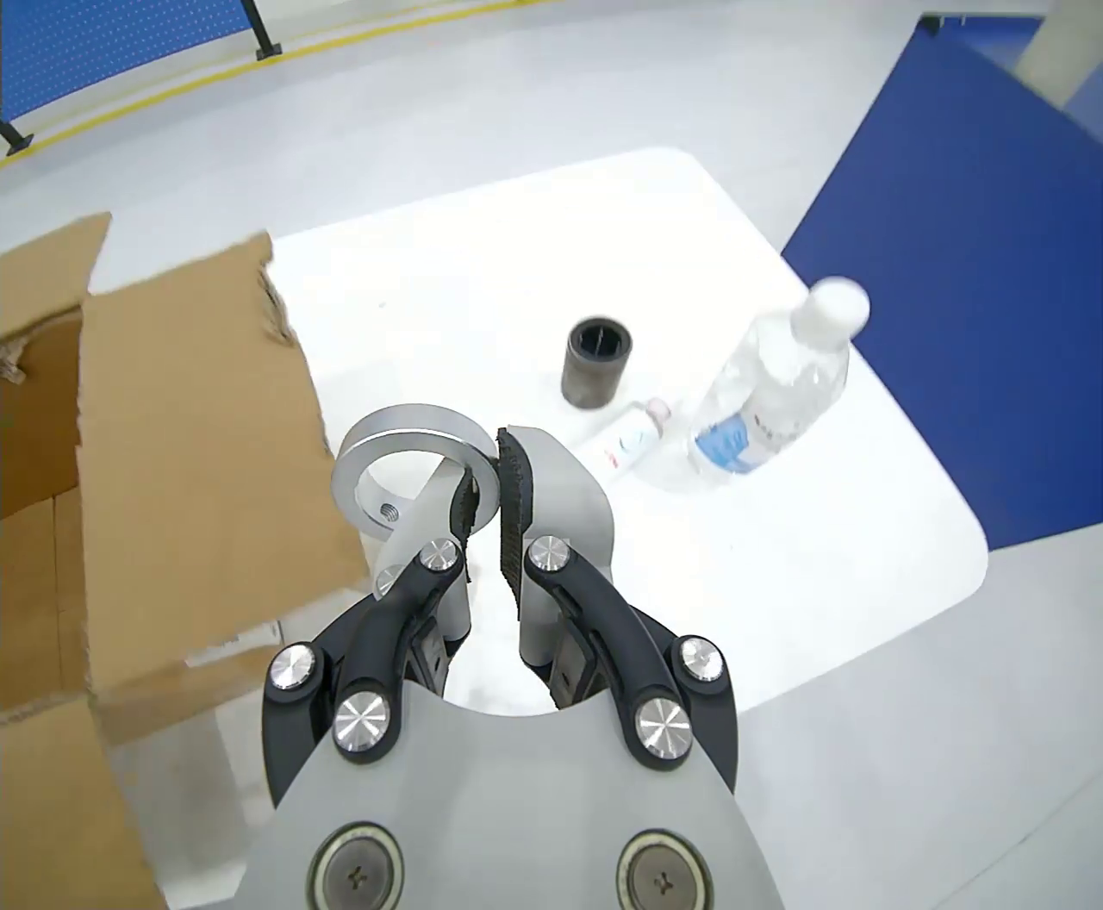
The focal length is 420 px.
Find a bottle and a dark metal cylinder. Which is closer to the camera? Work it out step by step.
Bottle: at (787, 370), depth ≈ 23.8 cm
Dark metal cylinder: at (599, 345), depth ≈ 34.9 cm
Compare the depths: 23.8 < 34.9
Answer: bottle
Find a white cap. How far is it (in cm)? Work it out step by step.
Location: (832, 314)
Edges: (807, 345), (856, 283)
Span in pixels = √((856 - 807)² + (345 - 283)²) = 79 px
Actual span ≈ 3.9 cm
Depth = focal length × actual span / span in pixels = 420 × 3.9 / 79 = 20.7 cm
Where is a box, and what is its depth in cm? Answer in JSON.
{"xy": [166, 510], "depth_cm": 19.4}
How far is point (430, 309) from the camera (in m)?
0.45
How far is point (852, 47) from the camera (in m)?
1.85
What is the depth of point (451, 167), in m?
1.57
